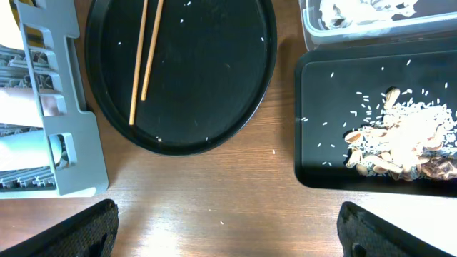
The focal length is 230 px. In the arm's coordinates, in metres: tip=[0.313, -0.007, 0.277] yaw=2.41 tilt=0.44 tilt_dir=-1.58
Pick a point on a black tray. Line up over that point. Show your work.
Black tray: pixel (215, 54)
Going straight down, the gripper lands at: (281, 133)
Offset right in the image ≈ -0.111 m
Offset up in the image ≈ 0.128 m
Image right, in the arm's axes = (cos(yaw), sin(yaw)) = (cos(2.41), sin(2.41)) = (-0.744, 0.668)
Image up, in the arm's axes = (-sin(yaw), cos(yaw)) = (-0.668, -0.744)
Move = offset right × image right + offset up × image up = -0.111 × (-0.744, 0.668) + 0.128 × (-0.668, -0.744) = (-0.003, -0.169) m
Goal = tip + move = (0.313, -0.007) + (-0.003, -0.169) = (0.310, -0.176) m
Distance to move = √((-0.003)² + (-0.169)²) = 0.169 m
Lined up before the move (within 0.02 m)? 0.169 ≥ 0.02, so no
